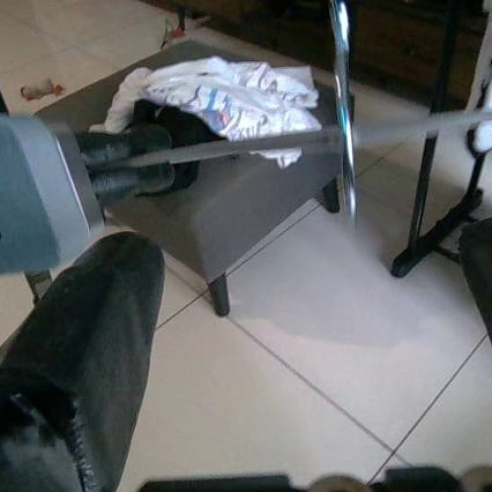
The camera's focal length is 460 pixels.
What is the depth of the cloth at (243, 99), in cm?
89.9
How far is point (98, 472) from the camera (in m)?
0.07
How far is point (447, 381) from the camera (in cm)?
96.5
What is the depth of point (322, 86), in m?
1.01
